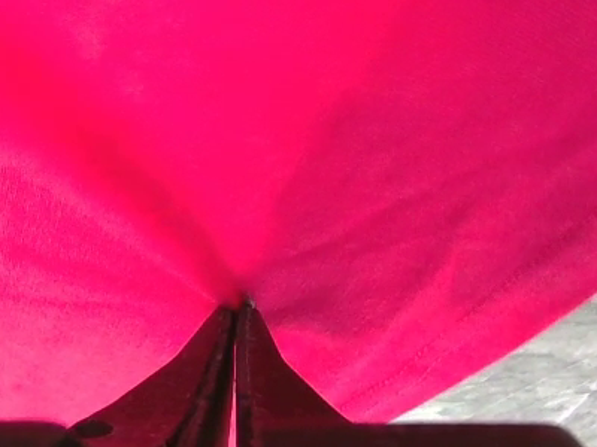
Prompt: Can you tell how far the cloth at (215, 72) is from the camera? Give it in millimetres. Roughly is fine. Return JSON.
Response: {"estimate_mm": 101}

Prompt: Roughly how far is the spot at pixel (336, 376) from the cloth at (215, 72) in the actual scene? Give it in millimetres. Roughly is fine. Return JSON.
Response: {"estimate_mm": 106}

Prompt: depth from camera for the spot at pixel (60, 142)
Give it in millimetres. Roughly is fine. Return JSON.
Response: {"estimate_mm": 107}

Prompt: Give the depth of the spot at pixel (3, 312) relative to the camera. Give it in millimetres. Roughly is fine. Return JSON.
Response: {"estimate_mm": 140}

Prompt: Which is at a greater distance from the camera, the spot at pixel (320, 440) or the spot at pixel (123, 70)? Return JSON.
Response: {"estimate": "spot at pixel (123, 70)"}

Prompt: What's the camera depth reading for the spot at pixel (336, 376)? Give it in millimetres. Roughly is fine. Return JSON.
Response: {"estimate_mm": 175}

Prompt: What is the distance between the spot at pixel (320, 440) and the spot at pixel (60, 142), measured point to point? Give it in millimetres. Roughly is fine. Return JSON.
Response: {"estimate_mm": 92}

Prompt: how far is it the spot at pixel (203, 30) to the spot at pixel (160, 420)
Give it in millimetres. Roughly is fine. Return JSON.
Response: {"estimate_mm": 61}

